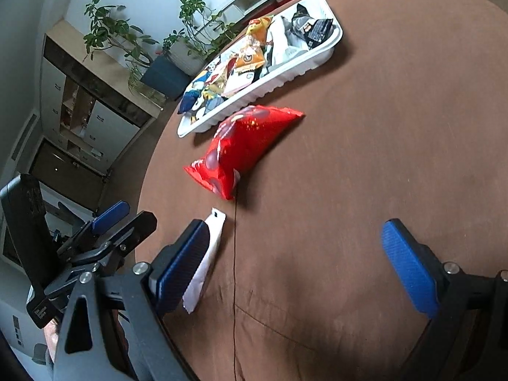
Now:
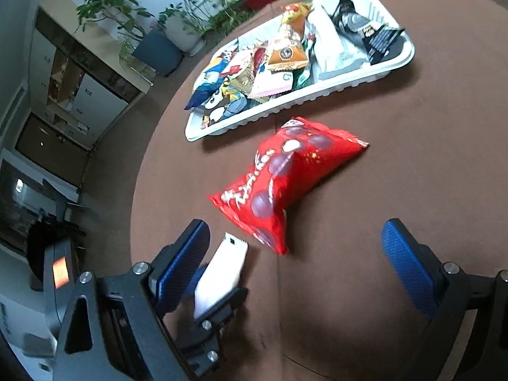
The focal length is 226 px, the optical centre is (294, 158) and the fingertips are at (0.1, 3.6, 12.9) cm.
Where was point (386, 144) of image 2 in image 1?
[320, 112]
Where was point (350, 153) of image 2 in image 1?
[286, 121]
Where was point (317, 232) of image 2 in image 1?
[264, 189]
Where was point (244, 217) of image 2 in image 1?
[203, 175]
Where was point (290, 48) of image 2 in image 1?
[251, 53]
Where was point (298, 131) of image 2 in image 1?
[247, 110]
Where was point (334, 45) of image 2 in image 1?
[282, 44]
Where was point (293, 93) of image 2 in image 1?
[250, 86]
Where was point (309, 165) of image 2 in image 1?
[251, 131]
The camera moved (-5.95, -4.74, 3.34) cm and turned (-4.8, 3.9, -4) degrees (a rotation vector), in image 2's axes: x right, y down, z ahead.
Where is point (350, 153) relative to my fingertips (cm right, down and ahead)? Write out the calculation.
Match in image 1: (286, 121)
Lens distortion: small
With the camera's turn undone = (286, 121) rotated by (4.8, -3.9, 4) degrees = (274, 100)
Disparity in x = 274 - 350 = -76 px
Pixels from centre = 274 - 294 = -20 px
Depth = (focal length * move right - pixels from centre * move ahead) / disparity = (226 * (-5.95) - (-20) * 3.34) / (-76) = (-1344.7 - (-66.8)) / (-76) = -1277.9 / (-76) = 16.8 cm
Right of the camera = (x - centre x) * depth / focal length = (350 - 294) * 16.8 / 226 = 4.2 cm
Down from the camera = (y - centre y) * depth / focal length = (153 - 158) * 16.8 / 226 = -0.4 cm
From the fingertips = (right, down, depth) - fingertips = (4.2, -0.4, 16.8) - (0.1, 3.6, 12.9) = (4.1, -4.0, 3.9) cm
Would closing now pinch that exact spot? no
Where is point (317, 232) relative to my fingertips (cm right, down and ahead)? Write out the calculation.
Match in image 1: (264, 189)
Lens distortion: small
With the camera's turn undone = (264, 189) rotated by (4.8, -3.9, 4) degrees = (247, 167)
Disparity in x = 247 - 317 = -70 px
Pixels from centre = 247 - 294 = -47 px
Depth = (focal length * move right - pixels from centre * move ahead) / disparity = (226 * (-5.95) - (-47) * 3.34) / (-70) = (-1344.7 - (-156.98)) / (-70) = -1187.72 / (-70) = 17.0 cm
Right of the camera ~ 1.8 cm
Down from the camera ~ 5.8 cm
From the fingertips = (right, down, depth) - fingertips = (1.8, 5.8, 17.0) - (0.1, 3.6, 12.9) = (1.7, 2.2, 4.1) cm
Would closing now pinch that exact spot? no
